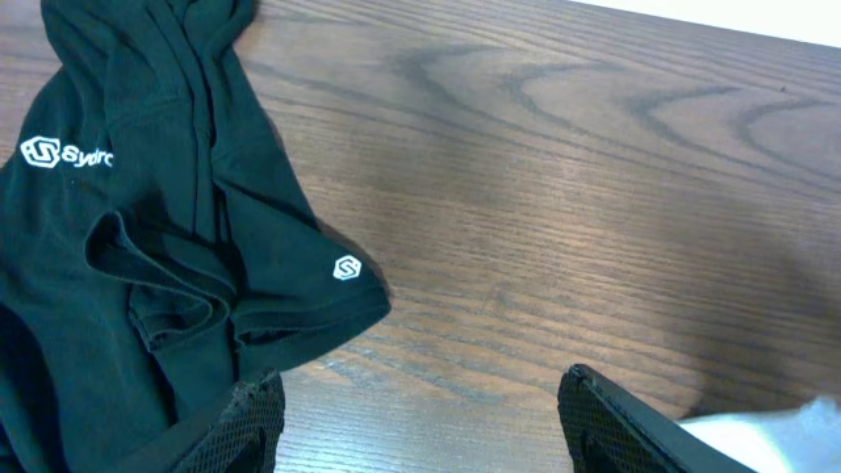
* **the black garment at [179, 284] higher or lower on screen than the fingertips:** higher
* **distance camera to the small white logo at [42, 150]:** 29 cm
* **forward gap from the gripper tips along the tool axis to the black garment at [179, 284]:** 14 cm
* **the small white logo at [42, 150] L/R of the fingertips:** left
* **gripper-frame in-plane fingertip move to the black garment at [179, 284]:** left: 15 cm / down: 6 cm
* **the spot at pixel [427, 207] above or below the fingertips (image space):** above
